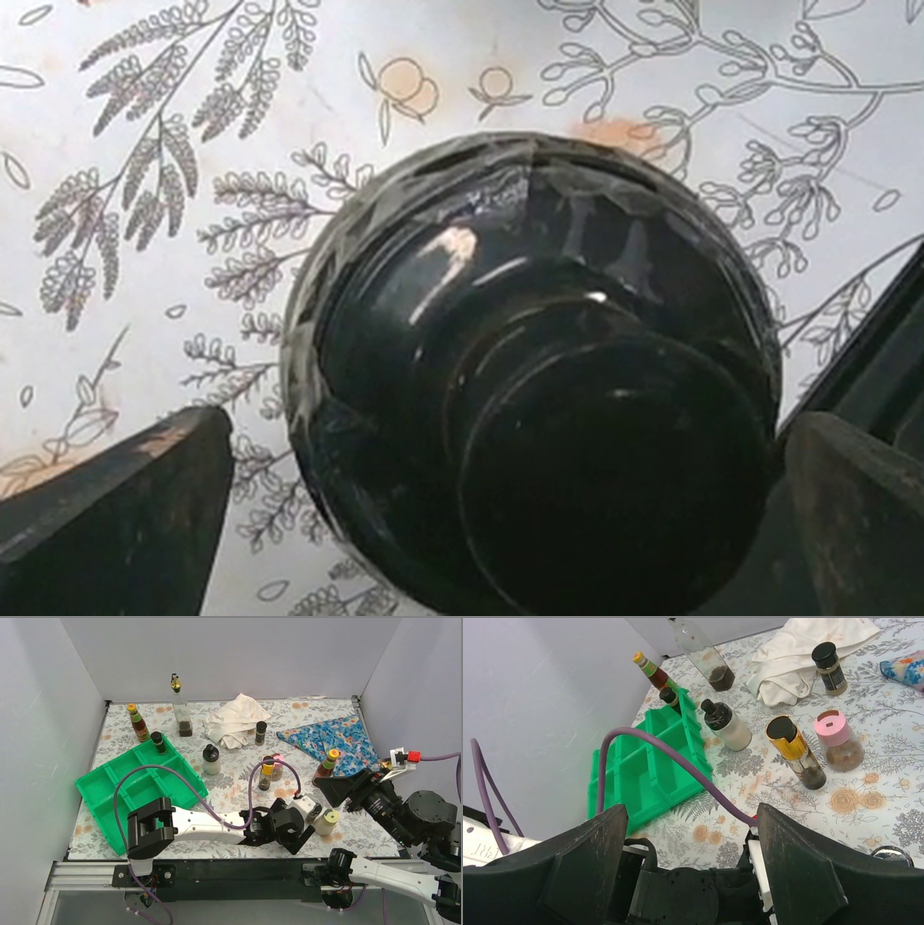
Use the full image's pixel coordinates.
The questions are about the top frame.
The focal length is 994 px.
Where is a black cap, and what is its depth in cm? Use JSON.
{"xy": [534, 365], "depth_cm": 7.8}
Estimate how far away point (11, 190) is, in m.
0.20
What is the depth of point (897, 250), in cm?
22.6
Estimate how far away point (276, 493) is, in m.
0.21
